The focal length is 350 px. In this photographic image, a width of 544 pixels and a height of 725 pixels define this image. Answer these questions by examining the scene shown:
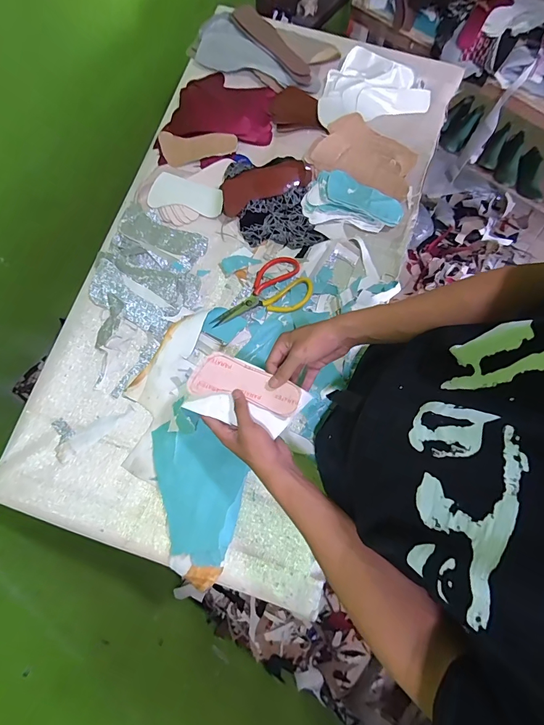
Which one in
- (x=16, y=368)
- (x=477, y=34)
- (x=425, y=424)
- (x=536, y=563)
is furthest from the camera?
(x=16, y=368)

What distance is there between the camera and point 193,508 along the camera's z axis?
61.0cm

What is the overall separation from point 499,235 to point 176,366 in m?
1.567

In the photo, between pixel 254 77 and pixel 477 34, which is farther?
pixel 477 34

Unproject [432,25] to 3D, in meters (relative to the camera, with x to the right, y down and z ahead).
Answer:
(0.458, -0.962, 0.965)

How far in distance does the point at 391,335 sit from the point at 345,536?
248mm

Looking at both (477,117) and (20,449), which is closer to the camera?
(20,449)

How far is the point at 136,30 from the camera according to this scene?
3.110ft

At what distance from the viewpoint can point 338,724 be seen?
1167mm

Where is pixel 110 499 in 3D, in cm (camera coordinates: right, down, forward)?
(-28.4, 24.1, 64.1)

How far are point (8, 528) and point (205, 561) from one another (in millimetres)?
566

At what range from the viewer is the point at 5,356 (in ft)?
4.439

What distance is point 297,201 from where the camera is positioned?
28.86 inches

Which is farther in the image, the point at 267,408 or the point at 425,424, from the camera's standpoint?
the point at 267,408

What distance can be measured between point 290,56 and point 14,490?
1.061 metres

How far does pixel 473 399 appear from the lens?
0.292 m

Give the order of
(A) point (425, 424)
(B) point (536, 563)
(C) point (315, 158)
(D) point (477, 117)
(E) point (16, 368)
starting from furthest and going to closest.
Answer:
(E) point (16, 368)
(D) point (477, 117)
(C) point (315, 158)
(A) point (425, 424)
(B) point (536, 563)

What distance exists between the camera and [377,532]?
1.184 ft

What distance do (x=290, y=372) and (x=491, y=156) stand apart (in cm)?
138.5

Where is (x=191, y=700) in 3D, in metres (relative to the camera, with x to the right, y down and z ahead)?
(-0.176, 0.742, 0.810)

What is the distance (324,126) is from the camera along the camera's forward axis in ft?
2.523

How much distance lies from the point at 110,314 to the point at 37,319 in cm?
90.4

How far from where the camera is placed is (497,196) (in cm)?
155.1
